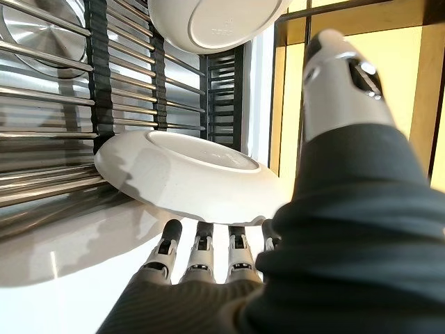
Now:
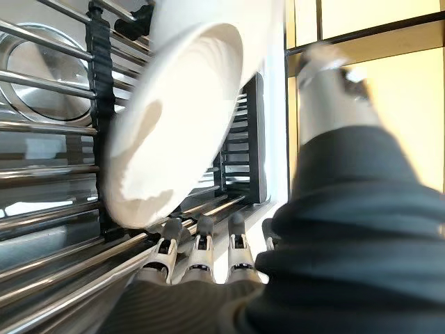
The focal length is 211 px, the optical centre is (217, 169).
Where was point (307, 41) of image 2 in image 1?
[298, 8]
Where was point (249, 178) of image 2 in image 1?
[232, 139]
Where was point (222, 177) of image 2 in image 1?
[208, 137]
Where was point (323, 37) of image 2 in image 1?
[312, 5]
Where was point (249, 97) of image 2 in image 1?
[238, 58]
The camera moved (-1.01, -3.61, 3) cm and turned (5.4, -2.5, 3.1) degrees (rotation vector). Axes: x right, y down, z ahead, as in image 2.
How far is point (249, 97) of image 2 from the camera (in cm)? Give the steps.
In image 1: (238, 58)
Lens distortion: small
With the camera's turn undone = (238, 58) rotated by (-5.4, 2.5, -3.1) degrees = (241, 81)
Parallax in y = 81 - 97 = -16 px
Pixels from centre = 81 - 169 = -88 px
Depth = (focal length * move down - pixels from centre * move ahead) / parallax = (211 * (-3.61) - (-88) * 3) / (-16) = (-761.71 - (-264)) / (-16) = -497.71 / (-16) = 31.1 cm
